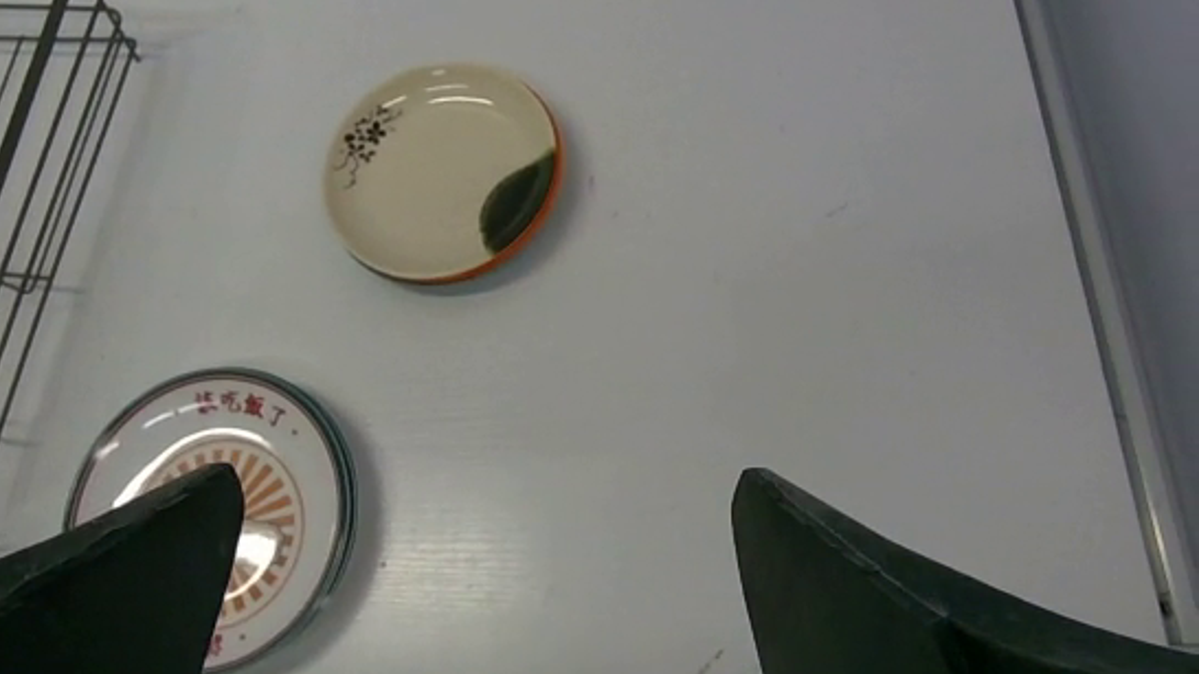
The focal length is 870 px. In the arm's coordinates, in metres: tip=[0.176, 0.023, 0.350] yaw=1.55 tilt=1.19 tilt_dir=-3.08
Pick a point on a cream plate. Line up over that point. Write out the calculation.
Cream plate: pixel (444, 167)
Where the gripper would land: (634, 600)
Error right in the image ≈ -0.112 m
Error up in the image ≈ 0.272 m
Image right, in the arm's axes = (cos(yaw), sin(yaw)) = (cos(1.55), sin(1.55)) = (0.021, 1.000)
Image up, in the arm's axes = (-sin(yaw), cos(yaw)) = (-1.000, 0.021)
Move = error right × image right + error up × image up = -0.112 × (0.021, 1.000) + 0.272 × (-1.000, 0.021) = (-0.274, -0.106) m
Target = tip + move = (0.176, 0.023) + (-0.274, -0.106) = (-0.098, -0.083) m
Distance to move = √((-0.274)² + (-0.106)²) = 0.294 m
Lined up before the move (within 0.02 m)? 0.294 ≥ 0.02, so no
